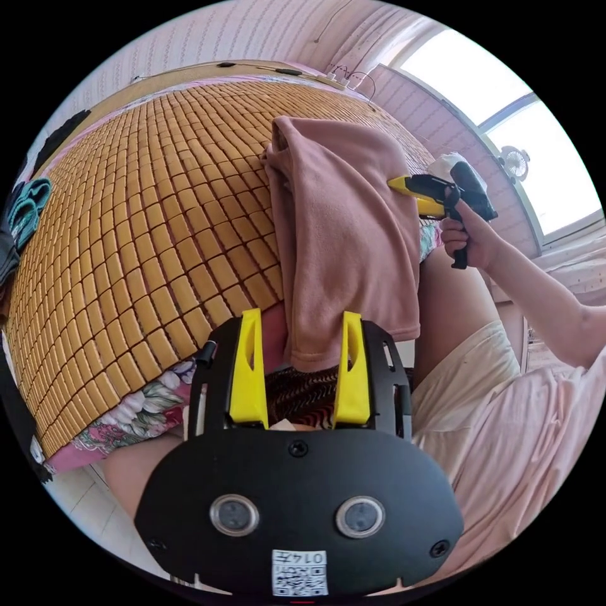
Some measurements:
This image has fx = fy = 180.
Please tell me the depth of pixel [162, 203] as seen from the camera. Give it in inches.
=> Approximately 7.0 inches.
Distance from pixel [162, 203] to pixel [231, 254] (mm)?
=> 142 millimetres
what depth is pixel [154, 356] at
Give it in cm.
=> It's roughly 15.6 centimetres from the lens.
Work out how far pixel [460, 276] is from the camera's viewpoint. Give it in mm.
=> Depth: 317 millimetres.
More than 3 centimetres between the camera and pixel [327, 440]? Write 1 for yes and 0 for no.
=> 1
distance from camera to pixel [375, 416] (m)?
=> Roughly 0.060 metres.
